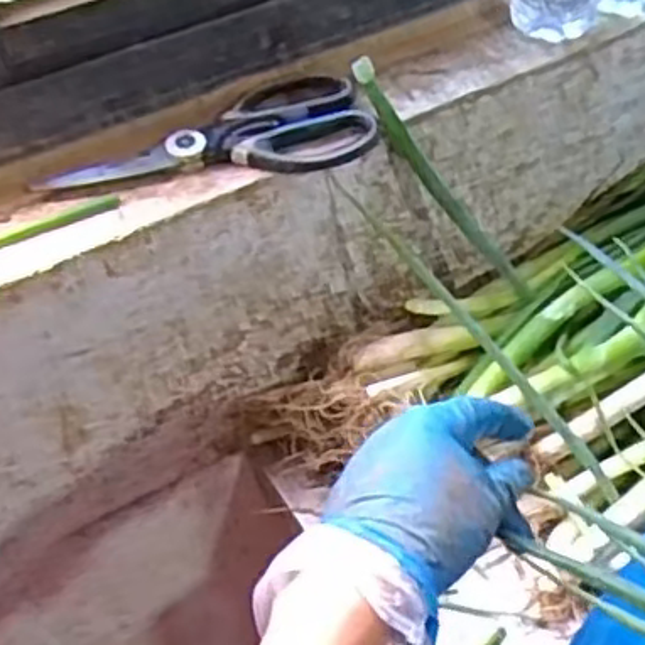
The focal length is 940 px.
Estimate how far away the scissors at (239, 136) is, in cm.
57.4
